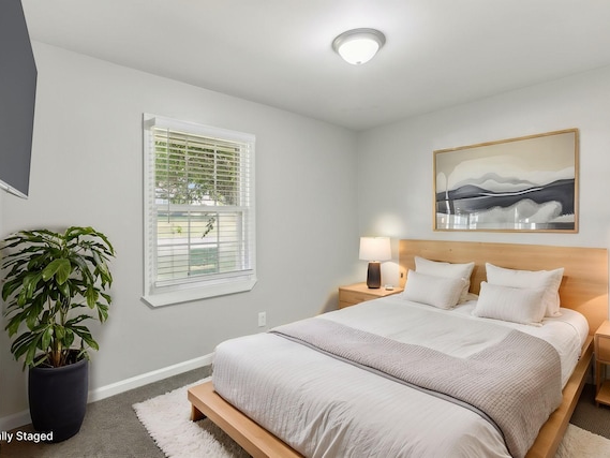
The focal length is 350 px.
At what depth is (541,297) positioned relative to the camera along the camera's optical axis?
266cm

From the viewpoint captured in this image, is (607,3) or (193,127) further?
(193,127)

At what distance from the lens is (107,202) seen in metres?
2.60

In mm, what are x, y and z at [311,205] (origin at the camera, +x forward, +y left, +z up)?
(4014, -71, 268)

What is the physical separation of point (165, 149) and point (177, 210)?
1.66 ft

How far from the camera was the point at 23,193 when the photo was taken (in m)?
1.58

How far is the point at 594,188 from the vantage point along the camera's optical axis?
2.87 metres

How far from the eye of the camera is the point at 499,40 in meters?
2.35

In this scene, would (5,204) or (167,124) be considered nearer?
(5,204)

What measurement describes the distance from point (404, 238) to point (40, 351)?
3.47 m

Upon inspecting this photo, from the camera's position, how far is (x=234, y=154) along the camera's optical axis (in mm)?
3339

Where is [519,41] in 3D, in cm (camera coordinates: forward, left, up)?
(237, -142, 124)

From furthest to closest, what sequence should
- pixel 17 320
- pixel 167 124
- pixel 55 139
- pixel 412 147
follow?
pixel 412 147 → pixel 167 124 → pixel 55 139 → pixel 17 320

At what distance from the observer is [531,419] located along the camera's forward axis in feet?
5.30

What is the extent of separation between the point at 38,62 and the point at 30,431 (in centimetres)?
234

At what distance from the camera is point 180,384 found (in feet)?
9.15

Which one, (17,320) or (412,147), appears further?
(412,147)

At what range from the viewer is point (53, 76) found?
7.69 ft

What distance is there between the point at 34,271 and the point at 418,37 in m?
2.74

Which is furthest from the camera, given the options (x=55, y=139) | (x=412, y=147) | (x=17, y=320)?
(x=412, y=147)

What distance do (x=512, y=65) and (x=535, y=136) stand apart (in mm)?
727

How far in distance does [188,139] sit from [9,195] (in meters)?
1.31

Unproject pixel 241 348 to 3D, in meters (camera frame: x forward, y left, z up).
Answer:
(2.15, 0.39, -0.72)
